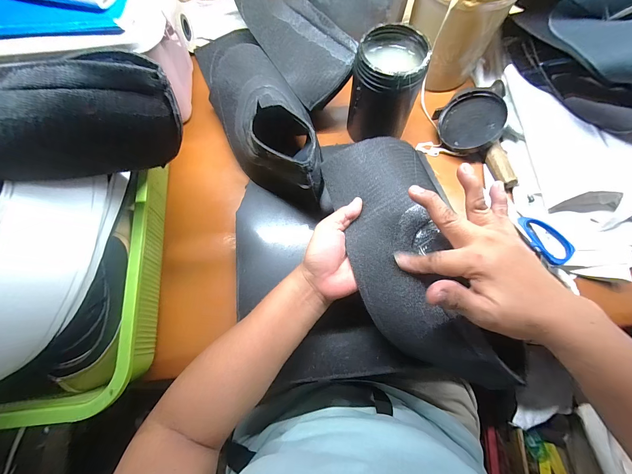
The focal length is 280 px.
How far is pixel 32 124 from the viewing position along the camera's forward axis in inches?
7.98

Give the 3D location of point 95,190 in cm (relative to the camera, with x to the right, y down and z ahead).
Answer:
(-21.4, -4.5, 27.3)

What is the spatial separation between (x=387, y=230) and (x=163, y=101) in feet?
0.799

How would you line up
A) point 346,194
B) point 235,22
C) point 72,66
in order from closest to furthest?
point 72,66, point 346,194, point 235,22

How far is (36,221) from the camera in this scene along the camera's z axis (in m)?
0.234

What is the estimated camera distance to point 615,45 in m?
0.305

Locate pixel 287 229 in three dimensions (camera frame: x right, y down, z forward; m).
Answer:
(-0.041, -0.010, 0.400)

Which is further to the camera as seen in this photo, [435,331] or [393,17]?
[393,17]

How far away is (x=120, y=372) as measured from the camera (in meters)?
0.266

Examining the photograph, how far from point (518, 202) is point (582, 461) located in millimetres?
644

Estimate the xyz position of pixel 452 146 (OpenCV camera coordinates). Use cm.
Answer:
(21.9, -14.6, 45.0)

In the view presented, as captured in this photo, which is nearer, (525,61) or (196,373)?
(196,373)

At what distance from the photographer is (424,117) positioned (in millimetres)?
479

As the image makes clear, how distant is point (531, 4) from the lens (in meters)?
0.446

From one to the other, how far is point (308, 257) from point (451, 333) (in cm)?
15.9

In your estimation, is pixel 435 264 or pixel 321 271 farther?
pixel 321 271

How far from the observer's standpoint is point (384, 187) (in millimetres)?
323

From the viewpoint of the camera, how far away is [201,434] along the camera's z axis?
0.276m

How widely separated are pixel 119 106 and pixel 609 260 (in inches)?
22.94

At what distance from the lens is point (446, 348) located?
0.911 ft

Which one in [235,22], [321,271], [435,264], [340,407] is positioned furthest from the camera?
[235,22]

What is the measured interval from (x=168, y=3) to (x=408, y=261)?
1.452 feet

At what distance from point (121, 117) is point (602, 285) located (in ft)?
1.932
